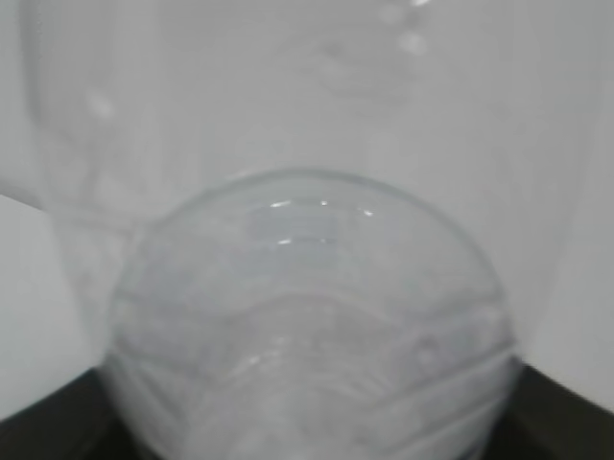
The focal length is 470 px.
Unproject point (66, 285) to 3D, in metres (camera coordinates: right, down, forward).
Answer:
(-0.220, 0.066, 0.431)

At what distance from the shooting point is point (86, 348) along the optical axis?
1.219 feet

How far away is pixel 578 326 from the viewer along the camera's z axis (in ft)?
1.159

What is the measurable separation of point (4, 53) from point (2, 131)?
88mm

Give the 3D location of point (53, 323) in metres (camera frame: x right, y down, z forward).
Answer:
(-0.211, 0.091, 0.391)

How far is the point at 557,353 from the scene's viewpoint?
1.213 feet

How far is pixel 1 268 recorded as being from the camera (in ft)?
1.451

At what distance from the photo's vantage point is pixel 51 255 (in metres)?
0.465

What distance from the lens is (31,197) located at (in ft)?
1.726

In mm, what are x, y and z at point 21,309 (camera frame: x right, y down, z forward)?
(-243, 82, 402)

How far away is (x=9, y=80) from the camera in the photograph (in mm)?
459

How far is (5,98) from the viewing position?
1.546 ft

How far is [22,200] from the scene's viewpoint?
0.533 m
